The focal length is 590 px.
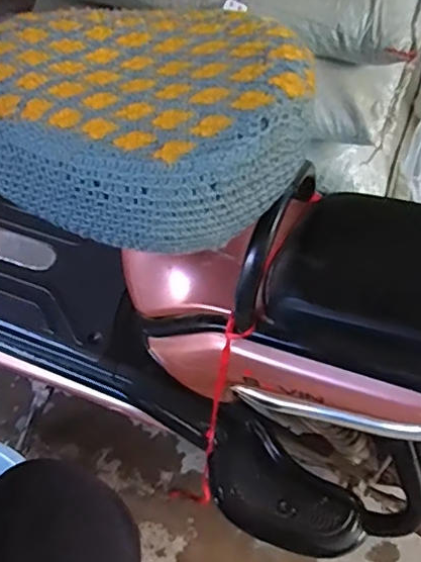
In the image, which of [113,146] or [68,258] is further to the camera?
[68,258]

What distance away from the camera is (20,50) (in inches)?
18.79

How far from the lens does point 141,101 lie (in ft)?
1.448

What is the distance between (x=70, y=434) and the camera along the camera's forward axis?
3.264 ft

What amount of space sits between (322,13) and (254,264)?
60.7 centimetres

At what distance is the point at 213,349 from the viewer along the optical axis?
23.92 inches

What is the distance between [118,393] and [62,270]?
0.654ft

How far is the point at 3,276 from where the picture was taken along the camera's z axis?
33.22 inches

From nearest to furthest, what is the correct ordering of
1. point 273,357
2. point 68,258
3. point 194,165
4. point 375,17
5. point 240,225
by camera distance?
point 194,165
point 240,225
point 273,357
point 68,258
point 375,17

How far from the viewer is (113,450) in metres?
0.975

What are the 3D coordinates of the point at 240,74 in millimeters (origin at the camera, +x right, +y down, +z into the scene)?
(21, -145, 435)

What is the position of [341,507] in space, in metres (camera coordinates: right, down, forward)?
(0.154, 0.267, 0.695)

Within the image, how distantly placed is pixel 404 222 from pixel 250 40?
0.209 m

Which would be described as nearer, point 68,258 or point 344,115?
point 68,258

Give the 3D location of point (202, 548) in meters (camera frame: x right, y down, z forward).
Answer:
(-0.012, 0.401, 0.868)

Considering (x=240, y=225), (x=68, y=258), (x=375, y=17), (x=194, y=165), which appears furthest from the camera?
(x=375, y=17)

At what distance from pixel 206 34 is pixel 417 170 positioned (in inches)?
29.60

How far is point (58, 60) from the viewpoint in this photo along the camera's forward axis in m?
0.473

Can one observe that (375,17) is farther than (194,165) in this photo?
Yes

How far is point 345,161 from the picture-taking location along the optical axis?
1.095m

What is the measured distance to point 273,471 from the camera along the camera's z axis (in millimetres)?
726

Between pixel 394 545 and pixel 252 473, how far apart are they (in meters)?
0.292

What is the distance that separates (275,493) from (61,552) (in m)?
0.324
